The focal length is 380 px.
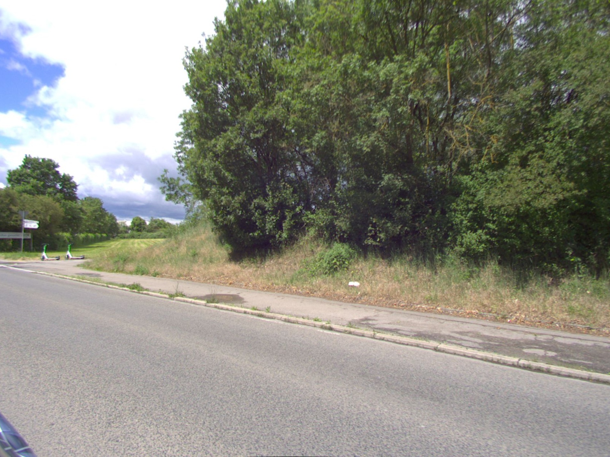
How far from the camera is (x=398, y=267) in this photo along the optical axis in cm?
1000

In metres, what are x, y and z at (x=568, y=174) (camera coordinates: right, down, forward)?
(4.81, -0.95, 7.12)

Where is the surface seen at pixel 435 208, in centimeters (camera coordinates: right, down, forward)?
(365, -55, 1081)

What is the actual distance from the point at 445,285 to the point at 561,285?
212 cm

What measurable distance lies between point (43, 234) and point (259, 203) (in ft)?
153

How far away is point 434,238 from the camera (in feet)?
32.2

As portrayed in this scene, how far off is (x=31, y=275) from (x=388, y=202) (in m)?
16.1

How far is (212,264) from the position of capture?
47.1ft

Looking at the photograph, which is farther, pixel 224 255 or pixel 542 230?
pixel 224 255

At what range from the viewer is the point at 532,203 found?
791 centimetres

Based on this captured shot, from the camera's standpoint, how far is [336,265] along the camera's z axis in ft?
35.5

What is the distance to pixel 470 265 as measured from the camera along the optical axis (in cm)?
910

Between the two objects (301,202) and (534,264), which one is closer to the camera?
(534,264)

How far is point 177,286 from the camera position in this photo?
12.3 meters

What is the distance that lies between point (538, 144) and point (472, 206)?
1.80 m

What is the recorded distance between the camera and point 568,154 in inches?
282

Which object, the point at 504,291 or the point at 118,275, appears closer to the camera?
the point at 504,291

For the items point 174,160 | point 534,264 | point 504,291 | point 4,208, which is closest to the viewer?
point 504,291

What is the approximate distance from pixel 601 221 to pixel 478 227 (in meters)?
2.23

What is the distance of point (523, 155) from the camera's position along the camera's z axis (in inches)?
301

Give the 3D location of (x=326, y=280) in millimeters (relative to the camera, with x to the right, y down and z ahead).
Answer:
(582, 1388, 10445)

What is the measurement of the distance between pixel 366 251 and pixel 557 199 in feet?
17.3

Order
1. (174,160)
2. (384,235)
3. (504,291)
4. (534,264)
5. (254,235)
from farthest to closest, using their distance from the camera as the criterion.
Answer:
(174,160) → (254,235) → (384,235) → (534,264) → (504,291)
